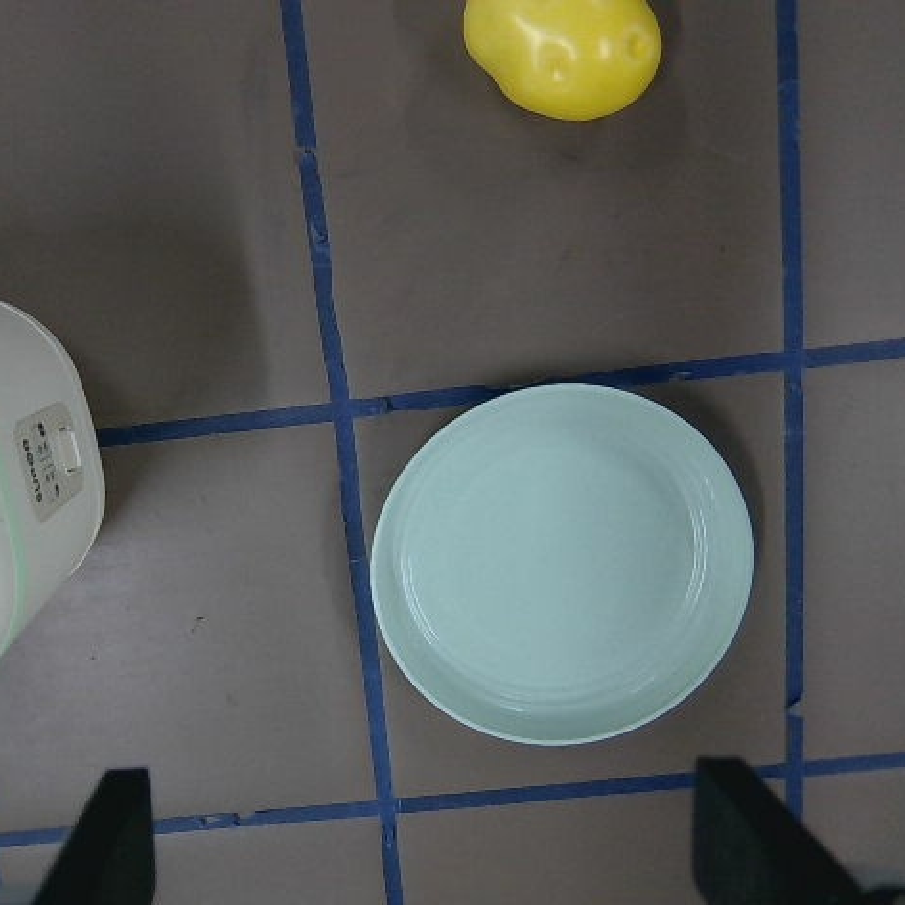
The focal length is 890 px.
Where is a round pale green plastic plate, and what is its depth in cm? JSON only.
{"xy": [562, 547], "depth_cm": 48.4}
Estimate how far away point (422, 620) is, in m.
0.489
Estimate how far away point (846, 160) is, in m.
0.443
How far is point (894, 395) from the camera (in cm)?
46.7
